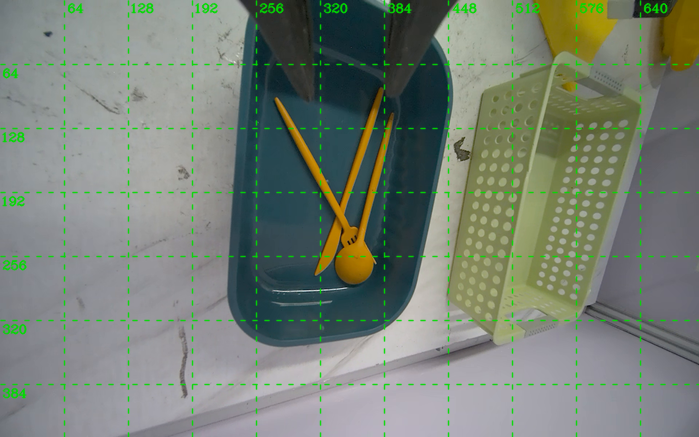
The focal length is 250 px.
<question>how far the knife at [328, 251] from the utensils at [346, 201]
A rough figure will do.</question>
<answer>Approx. 52 millimetres</answer>
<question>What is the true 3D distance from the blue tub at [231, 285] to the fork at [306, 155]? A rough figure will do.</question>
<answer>Approx. 120 millimetres</answer>
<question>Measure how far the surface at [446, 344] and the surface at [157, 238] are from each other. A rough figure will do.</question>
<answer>Approx. 388 millimetres</answer>
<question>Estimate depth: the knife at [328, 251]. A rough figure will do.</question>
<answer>Approx. 257 millimetres</answer>
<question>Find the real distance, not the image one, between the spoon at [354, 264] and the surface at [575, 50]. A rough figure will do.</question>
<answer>Approx. 436 millimetres</answer>
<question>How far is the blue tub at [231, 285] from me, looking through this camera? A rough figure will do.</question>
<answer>Approx. 165 millimetres</answer>
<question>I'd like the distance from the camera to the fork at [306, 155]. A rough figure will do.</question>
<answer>Approx. 223 millimetres</answer>
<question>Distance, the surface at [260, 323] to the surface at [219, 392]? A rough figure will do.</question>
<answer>Approx. 121 millimetres</answer>
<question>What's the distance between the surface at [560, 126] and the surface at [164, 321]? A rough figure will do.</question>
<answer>Approx. 560 millimetres</answer>
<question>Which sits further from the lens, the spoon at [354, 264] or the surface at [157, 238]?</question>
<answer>The spoon at [354, 264]</answer>
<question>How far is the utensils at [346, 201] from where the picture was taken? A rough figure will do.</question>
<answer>Approx. 251 millimetres</answer>
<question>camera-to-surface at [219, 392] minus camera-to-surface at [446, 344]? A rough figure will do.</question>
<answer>Approx. -132 millimetres</answer>
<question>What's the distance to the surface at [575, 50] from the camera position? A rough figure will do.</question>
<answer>Approx. 357 millimetres</answer>
